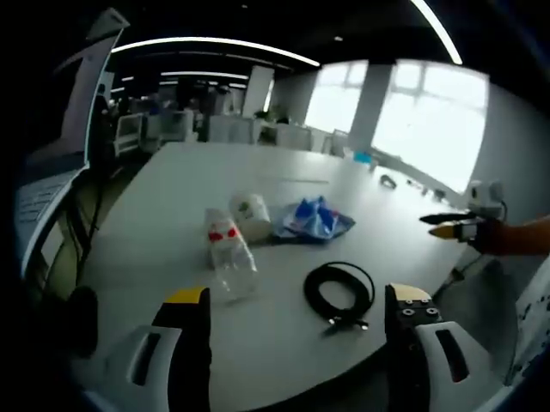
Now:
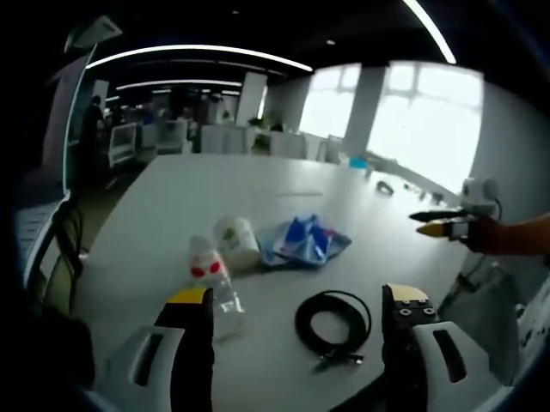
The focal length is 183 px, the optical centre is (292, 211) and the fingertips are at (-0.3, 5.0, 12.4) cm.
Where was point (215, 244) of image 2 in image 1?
[230, 215]
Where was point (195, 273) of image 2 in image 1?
[212, 238]
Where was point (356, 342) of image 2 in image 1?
[361, 308]
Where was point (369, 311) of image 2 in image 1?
[372, 282]
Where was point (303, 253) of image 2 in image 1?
[311, 228]
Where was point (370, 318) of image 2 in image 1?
[374, 289]
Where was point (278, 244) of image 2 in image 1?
[287, 219]
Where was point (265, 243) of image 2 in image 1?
[276, 220]
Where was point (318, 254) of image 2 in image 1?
[325, 231]
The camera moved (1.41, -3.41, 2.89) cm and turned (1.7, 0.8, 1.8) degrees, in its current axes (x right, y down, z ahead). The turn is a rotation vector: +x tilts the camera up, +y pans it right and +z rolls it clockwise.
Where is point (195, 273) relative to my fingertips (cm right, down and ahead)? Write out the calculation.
In image 1: (212, 238)
Lens distortion: too large to triangulate
Estimated depth ≈ 20.8 cm
Right of the camera ≈ -12.8 cm
Down from the camera ≈ 8.2 cm
From the fingertips = (right, down, depth) - fingertips = (-12.8, 8.2, 20.8) - (-0.3, 5.0, 12.4) = (-12.5, 3.2, 8.4) cm
Between the fingers? no
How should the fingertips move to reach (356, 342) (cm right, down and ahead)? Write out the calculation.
In image 1: (361, 308)
Lens distortion: too large to triangulate
Estimated depth ≈ 19.7 cm
Right of the camera ≈ 9.0 cm
Down from the camera ≈ 18.4 cm
From the fingertips = (right, down, depth) - fingertips = (9.0, 18.4, 19.7) - (-0.3, 5.0, 12.4) = (9.3, 13.4, 7.3) cm
Between the fingers? no
